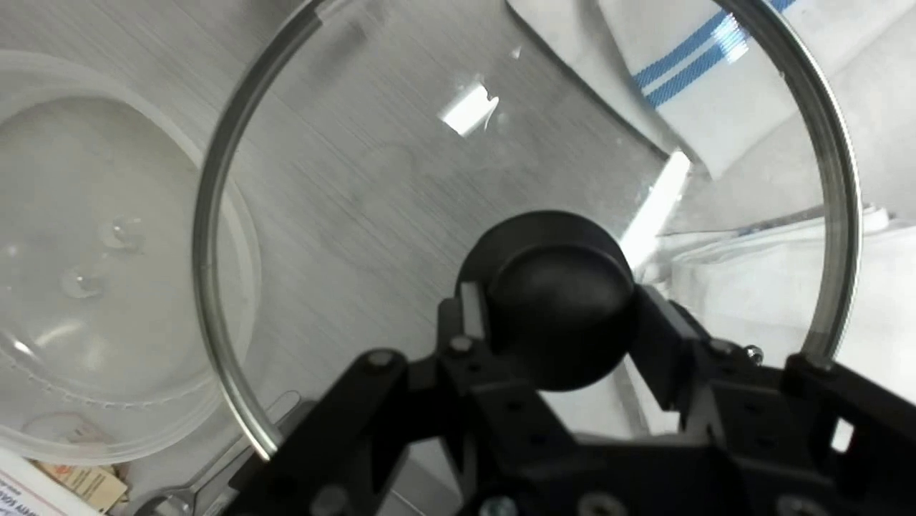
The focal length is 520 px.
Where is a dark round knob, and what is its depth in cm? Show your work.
Position in the image: (545, 262)
Opposite edges: (515, 217), (596, 379)
Size in the image = √((596 - 515)² + (379 - 217)²) = 181 px
True size ≈ 5.6 cm
Depth = focal length × true size / size in the image = 520 × 5.6 / 181 = 16.1 cm
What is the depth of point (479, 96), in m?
0.336
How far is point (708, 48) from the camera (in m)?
0.307
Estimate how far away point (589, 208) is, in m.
0.349
